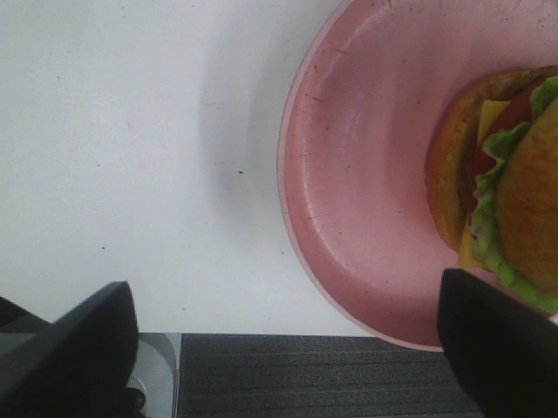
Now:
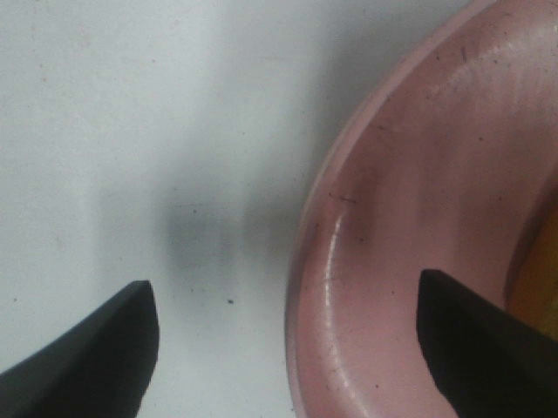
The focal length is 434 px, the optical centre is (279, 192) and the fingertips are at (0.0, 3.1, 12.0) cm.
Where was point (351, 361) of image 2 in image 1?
[322, 213]
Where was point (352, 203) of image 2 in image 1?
[319, 101]
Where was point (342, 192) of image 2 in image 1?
[312, 94]
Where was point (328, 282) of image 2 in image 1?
[305, 157]
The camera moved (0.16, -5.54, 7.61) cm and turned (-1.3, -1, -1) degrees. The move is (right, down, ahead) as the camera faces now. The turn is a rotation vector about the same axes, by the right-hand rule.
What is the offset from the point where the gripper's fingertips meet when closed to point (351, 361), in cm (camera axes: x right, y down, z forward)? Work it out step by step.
In image 1: (322, 213)
Lens distortion: small
Corrected for the turn = (322, 213) rotated by (1.3, 1, 1) degrees = (329, 204)
Shift in y = 204 - 361 = -157 px
Pixels from centre = 204 - 192 = 12 px
Depth = (focal length * move down - pixels from centre * move ahead) / shift = (434 * (-5.54) - 12 * 7.61) / (-157) = (-2404.36 - 91.32) / (-157) = -2495.68 / (-157) = 15.9 cm
Right of the camera = (x - centre x) * depth / focal length = (351 - 279) * 15.9 / 434 = 2.6 cm
Down from the camera = (y - centre y) * depth / focal length = (361 - 192) * 15.9 / 434 = 6.2 cm
Offset = (right, down, depth) - fingertips = (2.6, 6.2, 15.9) - (0.0, 3.1, 12.0) = (2.6, 3.1, 3.9) cm
If I closed now, would that point be between the fingertips? no
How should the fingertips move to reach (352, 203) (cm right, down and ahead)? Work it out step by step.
In image 1: (319, 101)
Lens distortion: small
Corrected for the turn = (319, 101) rotated by (1.3, 1, 1) degrees = (329, 91)
Shift in y = 91 - 203 = -112 px
Pixels from centre = 91 - 192 = -101 px
Depth = (focal length * move down - pixels from centre * move ahead) / shift = (434 * (-5.54) - (-101) * 7.61) / (-112) = (-2404.36 - (-768.61)) / (-112) = -1635.75 / (-112) = 14.6 cm
Right of the camera = (x - centre x) * depth / focal length = (352 - 279) * 14.6 / 434 = 2.5 cm
Down from the camera = (y - centre y) * depth / focal length = (203 - 192) * 14.6 / 434 = 0.4 cm
Offset = (right, down, depth) - fingertips = (2.5, 0.4, 14.6) - (0.0, 3.1, 12.0) = (2.5, -2.7, 2.6) cm
If I closed now, would that point be between the fingertips? no
